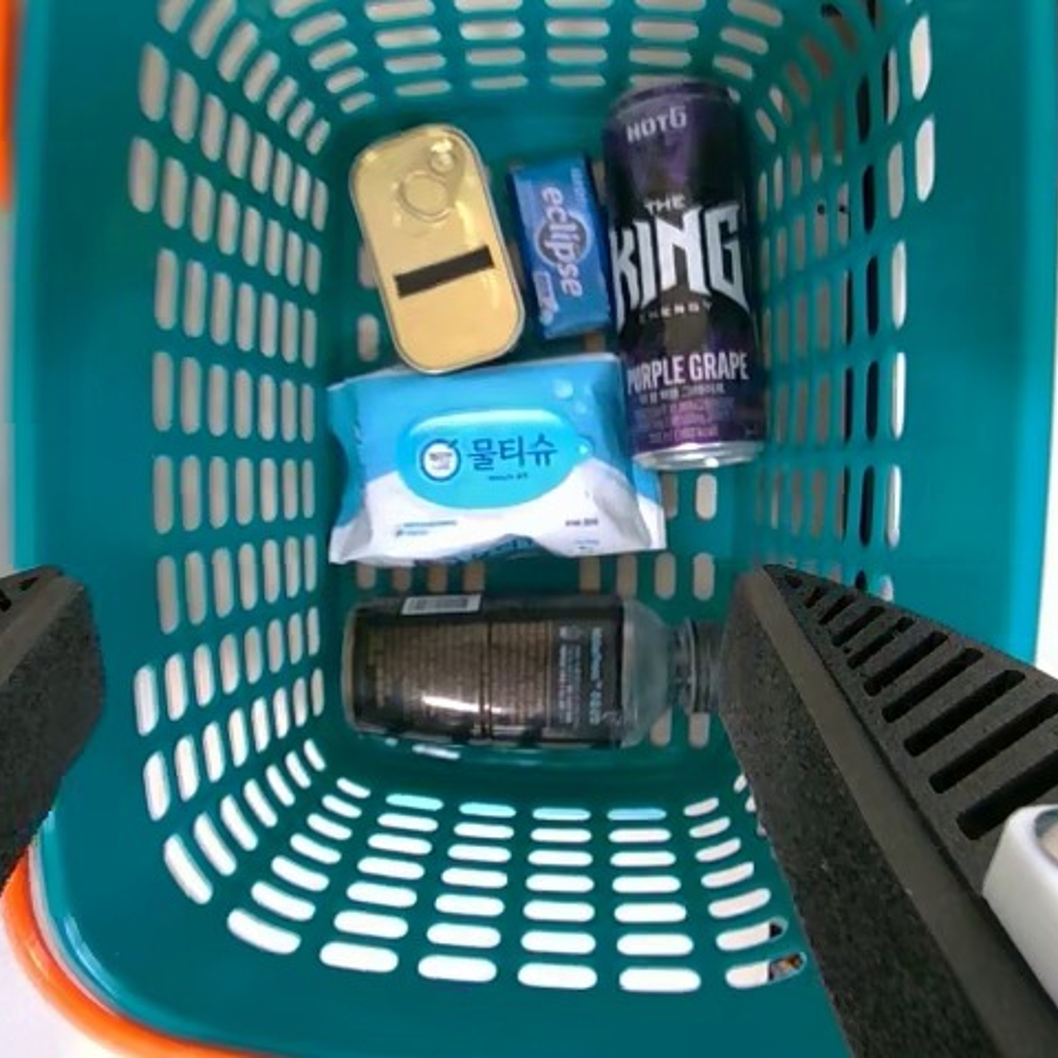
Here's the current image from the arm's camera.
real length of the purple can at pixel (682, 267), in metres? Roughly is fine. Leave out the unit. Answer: 0.16
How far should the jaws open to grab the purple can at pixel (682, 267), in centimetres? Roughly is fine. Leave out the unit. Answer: 6
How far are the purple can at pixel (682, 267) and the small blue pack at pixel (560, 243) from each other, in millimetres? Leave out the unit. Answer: 65
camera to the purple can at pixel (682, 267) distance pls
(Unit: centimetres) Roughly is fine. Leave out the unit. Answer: 34
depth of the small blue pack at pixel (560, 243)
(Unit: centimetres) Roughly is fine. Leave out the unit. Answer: 38
